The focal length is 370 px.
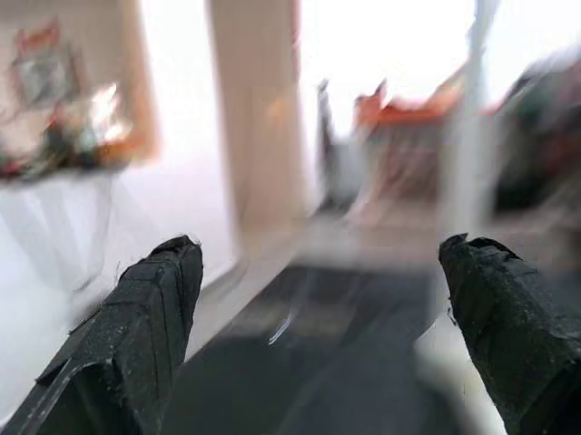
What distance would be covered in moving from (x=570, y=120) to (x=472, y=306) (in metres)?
0.972

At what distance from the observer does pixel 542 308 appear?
0.068m

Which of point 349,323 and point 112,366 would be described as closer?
point 112,366

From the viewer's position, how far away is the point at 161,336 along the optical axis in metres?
0.074

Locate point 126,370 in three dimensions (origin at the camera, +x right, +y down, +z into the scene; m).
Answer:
(-0.027, 0.026, 0.061)

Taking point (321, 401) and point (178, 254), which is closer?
point (178, 254)

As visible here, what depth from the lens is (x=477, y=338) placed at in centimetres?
8.3

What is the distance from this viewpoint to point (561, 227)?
2.317 ft

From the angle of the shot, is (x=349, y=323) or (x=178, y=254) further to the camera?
(x=349, y=323)

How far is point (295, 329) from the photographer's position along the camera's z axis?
495 mm

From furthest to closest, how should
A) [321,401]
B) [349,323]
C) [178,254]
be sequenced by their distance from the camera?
[349,323]
[321,401]
[178,254]

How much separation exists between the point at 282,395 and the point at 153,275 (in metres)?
0.344

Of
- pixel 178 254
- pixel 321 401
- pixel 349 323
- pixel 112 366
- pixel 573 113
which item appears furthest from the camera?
pixel 573 113

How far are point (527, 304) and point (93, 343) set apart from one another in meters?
0.079

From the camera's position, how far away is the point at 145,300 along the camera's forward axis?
0.234 ft

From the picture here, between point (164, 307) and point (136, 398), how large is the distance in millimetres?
18

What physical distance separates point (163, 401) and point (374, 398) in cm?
34.3

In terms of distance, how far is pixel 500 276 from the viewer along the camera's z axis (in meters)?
0.078

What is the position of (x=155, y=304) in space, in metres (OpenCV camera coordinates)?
(-0.027, 0.018, 0.073)

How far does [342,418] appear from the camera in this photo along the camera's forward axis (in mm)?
343

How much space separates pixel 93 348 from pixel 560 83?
104.2 cm

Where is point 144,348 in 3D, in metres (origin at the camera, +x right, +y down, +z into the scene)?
(-0.027, 0.025, 0.068)

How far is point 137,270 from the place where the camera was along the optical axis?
0.271 ft
